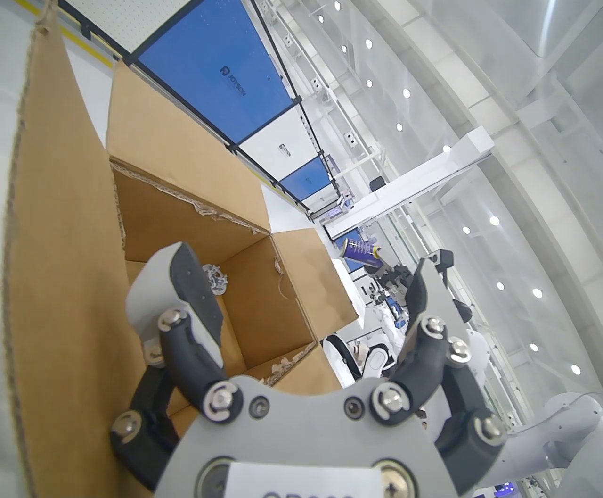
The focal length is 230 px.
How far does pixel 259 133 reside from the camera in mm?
3144

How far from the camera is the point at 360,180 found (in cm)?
665.0

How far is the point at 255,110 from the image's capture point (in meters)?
2.770

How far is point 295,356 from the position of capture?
316 mm

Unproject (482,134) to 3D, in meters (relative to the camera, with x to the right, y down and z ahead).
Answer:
(3.318, -2.182, 4.082)

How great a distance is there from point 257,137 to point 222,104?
73.5 cm

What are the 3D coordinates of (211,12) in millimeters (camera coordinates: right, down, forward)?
(-767, -1884, 1650)

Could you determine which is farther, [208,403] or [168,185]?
[168,185]

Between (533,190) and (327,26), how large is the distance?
681.9 cm

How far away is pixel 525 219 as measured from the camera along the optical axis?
14.445ft

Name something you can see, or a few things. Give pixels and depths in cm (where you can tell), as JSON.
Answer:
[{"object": "box", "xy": [198, 179], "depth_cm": 28.3}, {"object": "distant can", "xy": [360, 249]}]

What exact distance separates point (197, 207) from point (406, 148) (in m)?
7.062

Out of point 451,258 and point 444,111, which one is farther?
point 444,111

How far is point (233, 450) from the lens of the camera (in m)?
0.049

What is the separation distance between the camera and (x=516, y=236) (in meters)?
4.724

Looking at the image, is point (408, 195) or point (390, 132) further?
point (390, 132)

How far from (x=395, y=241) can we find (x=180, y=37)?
6.632 meters

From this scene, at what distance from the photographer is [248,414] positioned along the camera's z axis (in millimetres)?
55
